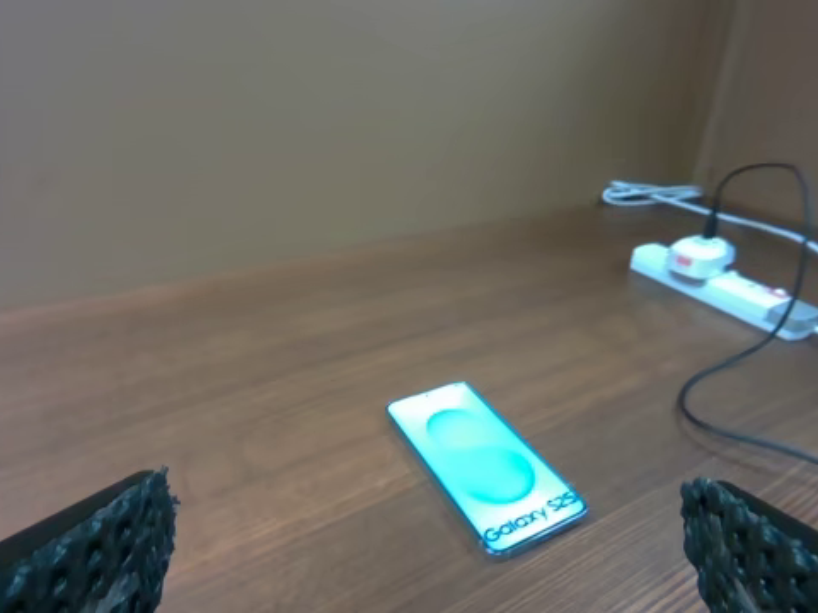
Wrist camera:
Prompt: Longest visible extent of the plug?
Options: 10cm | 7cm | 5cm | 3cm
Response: 7cm

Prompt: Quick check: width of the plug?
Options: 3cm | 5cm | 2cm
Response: 5cm

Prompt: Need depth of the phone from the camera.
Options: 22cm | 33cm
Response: 33cm

